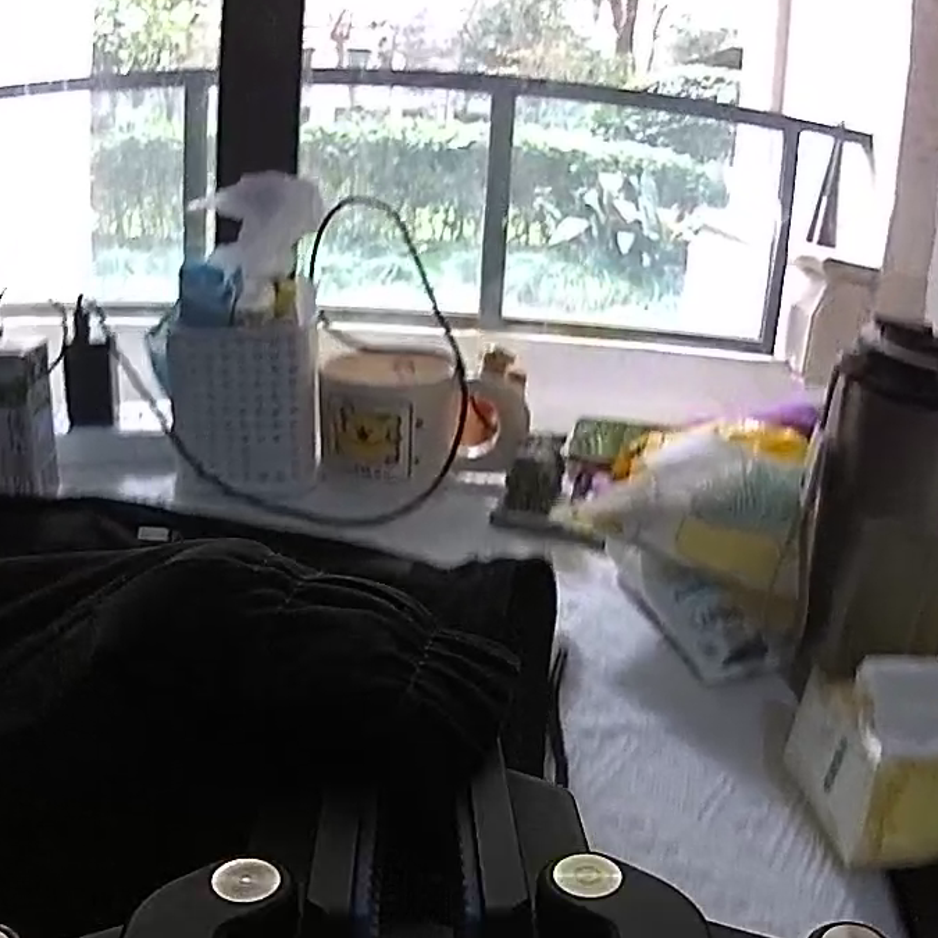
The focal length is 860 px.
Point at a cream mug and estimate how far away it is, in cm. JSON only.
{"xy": [391, 412], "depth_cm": 56.2}
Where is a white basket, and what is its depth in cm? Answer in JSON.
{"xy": [245, 387], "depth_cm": 55.6}
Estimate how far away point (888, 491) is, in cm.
30.9
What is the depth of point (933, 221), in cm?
189.2
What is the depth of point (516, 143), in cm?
205.3
